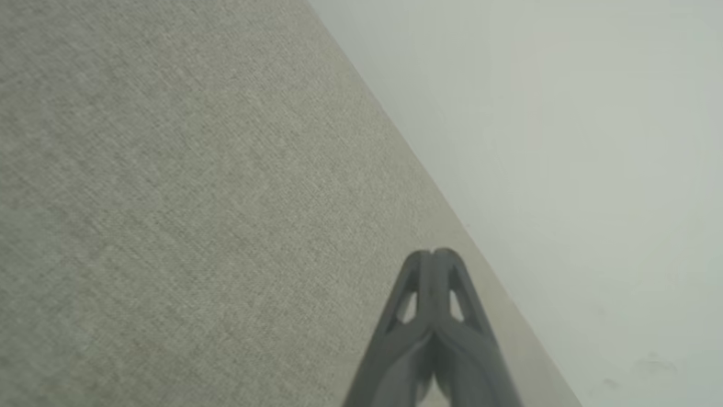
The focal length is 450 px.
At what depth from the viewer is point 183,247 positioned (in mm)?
193

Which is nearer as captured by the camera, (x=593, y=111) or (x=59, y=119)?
(x=59, y=119)

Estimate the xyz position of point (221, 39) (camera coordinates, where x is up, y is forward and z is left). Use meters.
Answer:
(0.090, 0.270, 0.074)

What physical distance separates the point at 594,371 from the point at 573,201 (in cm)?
39.7

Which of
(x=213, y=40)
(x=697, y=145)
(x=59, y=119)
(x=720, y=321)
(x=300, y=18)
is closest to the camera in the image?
(x=59, y=119)

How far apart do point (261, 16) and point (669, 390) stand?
3.102 feet

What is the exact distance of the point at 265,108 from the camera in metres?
0.273

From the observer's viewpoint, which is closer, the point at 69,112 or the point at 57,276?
the point at 57,276

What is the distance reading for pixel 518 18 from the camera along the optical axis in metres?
0.524

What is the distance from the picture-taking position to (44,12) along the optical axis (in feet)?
0.632

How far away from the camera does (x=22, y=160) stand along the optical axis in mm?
163

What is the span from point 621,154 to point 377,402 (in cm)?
62.4

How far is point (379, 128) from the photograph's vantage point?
1.274ft

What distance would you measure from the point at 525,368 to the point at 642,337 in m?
0.456

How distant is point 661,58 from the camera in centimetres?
49.7

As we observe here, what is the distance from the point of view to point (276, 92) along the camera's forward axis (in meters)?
0.288

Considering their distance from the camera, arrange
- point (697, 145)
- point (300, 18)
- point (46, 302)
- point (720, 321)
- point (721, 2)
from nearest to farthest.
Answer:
point (46, 302) → point (300, 18) → point (721, 2) → point (697, 145) → point (720, 321)

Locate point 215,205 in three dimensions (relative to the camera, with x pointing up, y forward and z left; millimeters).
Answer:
(-1, 213, 63)

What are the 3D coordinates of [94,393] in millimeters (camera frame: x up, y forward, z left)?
(-58, 149, 81)

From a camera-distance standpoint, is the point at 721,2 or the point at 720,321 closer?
the point at 721,2

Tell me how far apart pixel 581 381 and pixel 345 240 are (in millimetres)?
771

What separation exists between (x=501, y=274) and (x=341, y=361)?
1.812 ft

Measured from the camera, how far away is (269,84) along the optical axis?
287mm
